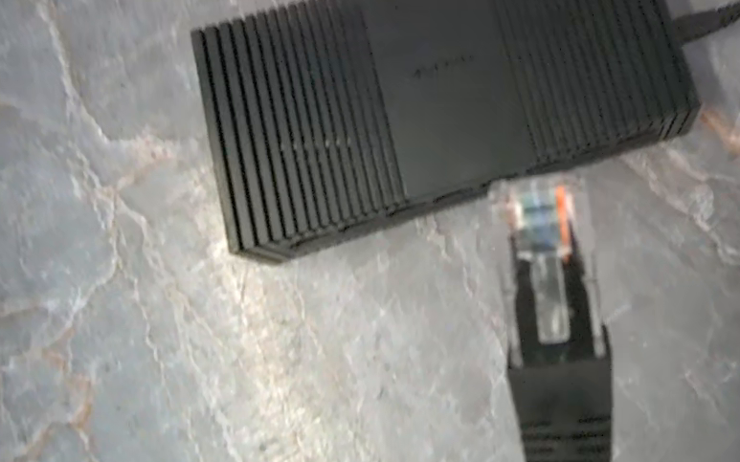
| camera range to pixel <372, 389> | 8.3 inches |
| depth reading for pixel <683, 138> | 7.6 inches |
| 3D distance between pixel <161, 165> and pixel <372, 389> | 3.9 inches |
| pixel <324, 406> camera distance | 8.5 inches |
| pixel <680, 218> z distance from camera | 7.5 inches |
